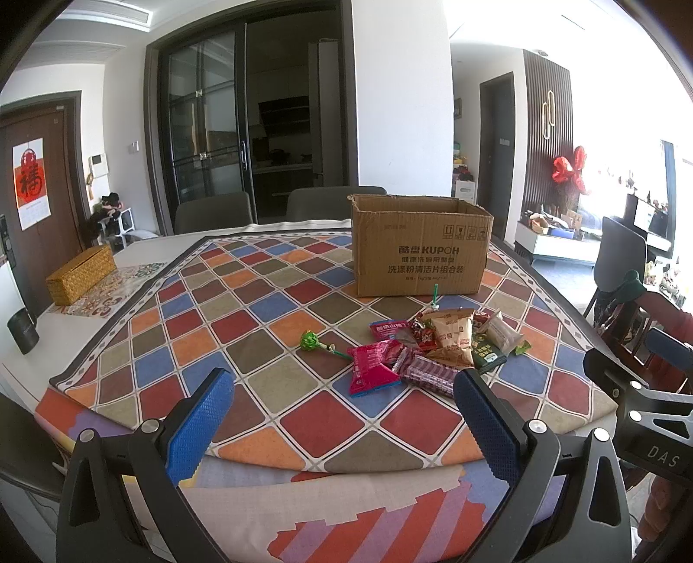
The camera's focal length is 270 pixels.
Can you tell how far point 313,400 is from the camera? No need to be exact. 0.3 metres
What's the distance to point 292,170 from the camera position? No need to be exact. 3.2 metres
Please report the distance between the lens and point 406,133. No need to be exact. 1.3 metres
